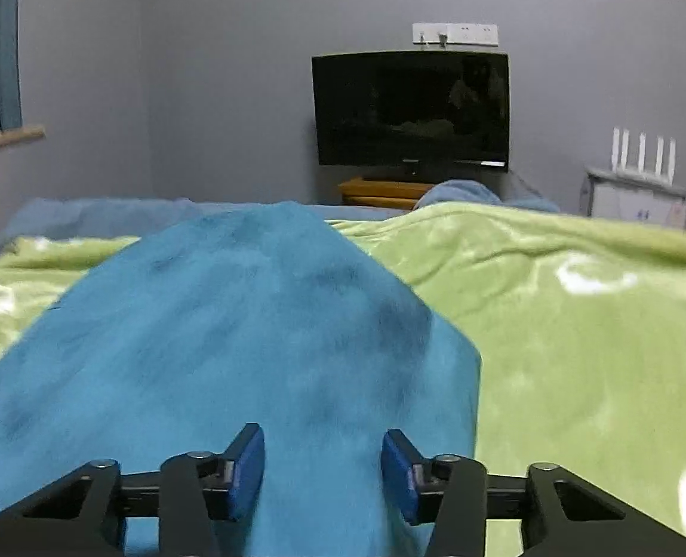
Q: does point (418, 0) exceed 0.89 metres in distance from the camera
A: yes
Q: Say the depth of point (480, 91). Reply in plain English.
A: The depth is 1.54 metres.
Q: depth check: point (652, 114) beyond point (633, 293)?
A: yes
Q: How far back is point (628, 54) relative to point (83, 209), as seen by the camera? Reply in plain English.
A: Around 0.61 metres deeper.
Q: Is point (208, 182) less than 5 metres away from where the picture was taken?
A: yes
